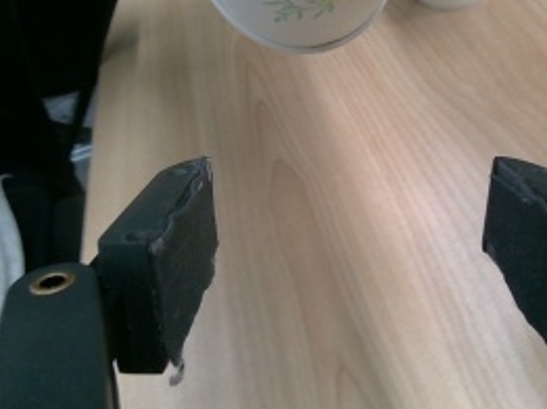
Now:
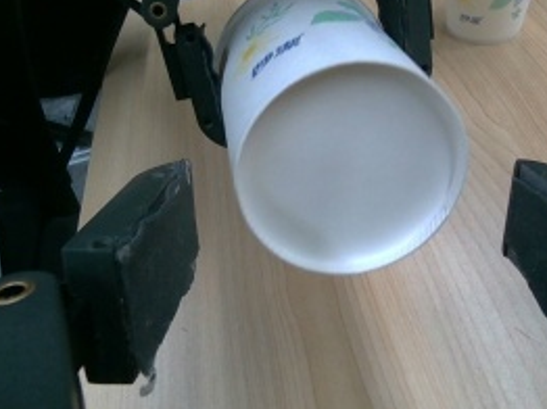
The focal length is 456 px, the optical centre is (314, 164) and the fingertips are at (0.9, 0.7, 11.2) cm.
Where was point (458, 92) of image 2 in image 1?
[428, 55]
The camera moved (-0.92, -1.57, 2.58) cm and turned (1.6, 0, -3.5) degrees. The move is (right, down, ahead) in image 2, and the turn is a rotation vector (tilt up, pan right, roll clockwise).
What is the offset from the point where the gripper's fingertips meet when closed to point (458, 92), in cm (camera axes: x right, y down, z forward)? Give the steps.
Match in image 1: (428, 55)
Lens distortion: small
Without the rotation = (428, 55) rotated by (-1.6, 0, 3.5) degrees = (433, 75)
Parallax in x = 433 − 458 = -25 px
Pixels from centre = 433 − 314 = 119 px
Depth = (focal length × move right − pixels from centre × move ahead) ÷ parallax = (456 × (-0.92) − 119 × 2.58) ÷ (-25) = (-419.52 − 307.02) ÷ (-25) = -726.54 ÷ (-25) = 29.1 cm
Right of the camera = (x − centre x) × depth ÷ focal length = (458 − 314) × 29.1 ÷ 456 = 9.2 cm
Down from the camera = (y − centre y) × depth ÷ focal length = (92 − 164) × 29.1 ÷ 456 = -4.6 cm
Offset = (right, down, depth) − fingertips = (9.2, -4.6, 29.1) − (0.9, 0.7, 11.2) = (8.3, -5.3, 17.9) cm
Is that point where the fingertips would close? no
